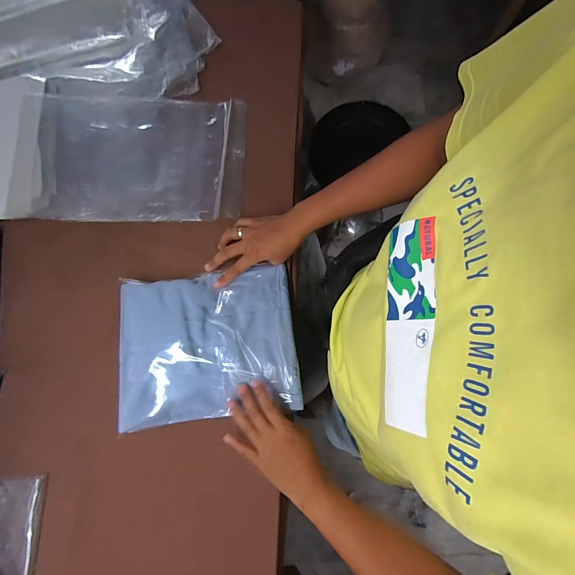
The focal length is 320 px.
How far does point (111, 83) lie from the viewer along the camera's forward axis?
58.1 centimetres

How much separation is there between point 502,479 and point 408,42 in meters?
2.061

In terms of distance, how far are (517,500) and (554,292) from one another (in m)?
0.096

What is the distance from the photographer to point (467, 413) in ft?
0.581

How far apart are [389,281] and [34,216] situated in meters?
0.580

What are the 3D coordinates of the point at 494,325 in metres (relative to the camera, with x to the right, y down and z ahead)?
(0.117, 0.021, 0.180)

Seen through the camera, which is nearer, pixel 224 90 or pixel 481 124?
pixel 481 124

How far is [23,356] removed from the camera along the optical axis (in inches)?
19.23

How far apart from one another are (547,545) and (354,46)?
172.5 centimetres

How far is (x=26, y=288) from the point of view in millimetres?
519

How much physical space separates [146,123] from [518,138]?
0.583m

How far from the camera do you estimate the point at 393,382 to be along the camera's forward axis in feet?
0.731

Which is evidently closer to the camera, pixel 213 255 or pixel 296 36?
pixel 213 255

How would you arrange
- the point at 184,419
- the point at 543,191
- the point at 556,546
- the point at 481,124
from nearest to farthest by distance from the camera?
the point at 556,546, the point at 543,191, the point at 481,124, the point at 184,419

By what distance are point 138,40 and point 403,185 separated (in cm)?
58.4

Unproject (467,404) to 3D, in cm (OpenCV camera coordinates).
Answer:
(10.1, 6.6, 17.9)

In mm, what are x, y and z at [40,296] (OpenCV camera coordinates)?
(-398, 14, 514)

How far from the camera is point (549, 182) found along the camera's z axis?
168mm

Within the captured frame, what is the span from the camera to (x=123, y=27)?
1.958ft

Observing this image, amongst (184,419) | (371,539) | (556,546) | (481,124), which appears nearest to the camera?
(556,546)

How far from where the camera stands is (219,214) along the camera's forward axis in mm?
536

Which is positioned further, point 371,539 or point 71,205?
point 71,205

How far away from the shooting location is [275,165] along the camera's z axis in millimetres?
564
